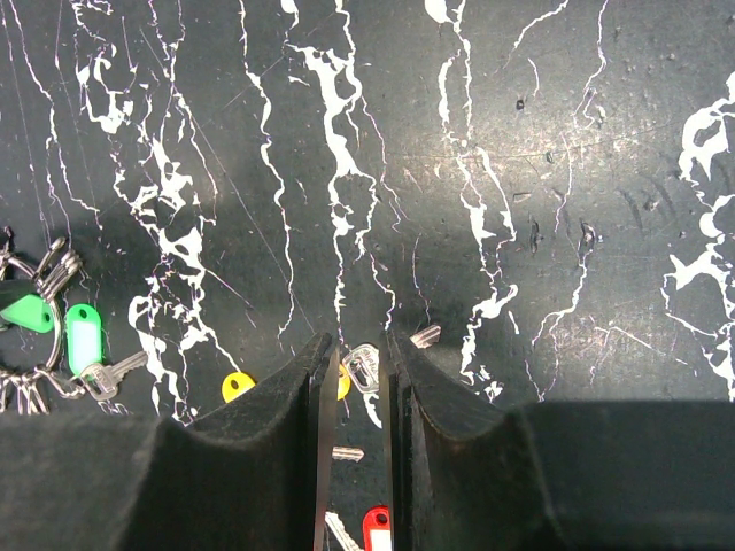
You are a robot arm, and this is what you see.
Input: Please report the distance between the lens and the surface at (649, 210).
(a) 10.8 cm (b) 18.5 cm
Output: b
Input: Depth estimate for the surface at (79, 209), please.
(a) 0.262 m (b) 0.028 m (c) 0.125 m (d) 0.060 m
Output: a
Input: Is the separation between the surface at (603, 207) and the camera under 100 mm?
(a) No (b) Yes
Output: a
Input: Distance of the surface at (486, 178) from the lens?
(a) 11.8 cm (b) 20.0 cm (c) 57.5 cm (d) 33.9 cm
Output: b
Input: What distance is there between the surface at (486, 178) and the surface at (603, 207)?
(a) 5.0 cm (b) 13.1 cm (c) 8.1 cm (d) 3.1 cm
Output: a
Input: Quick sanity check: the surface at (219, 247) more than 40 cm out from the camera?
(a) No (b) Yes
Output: a
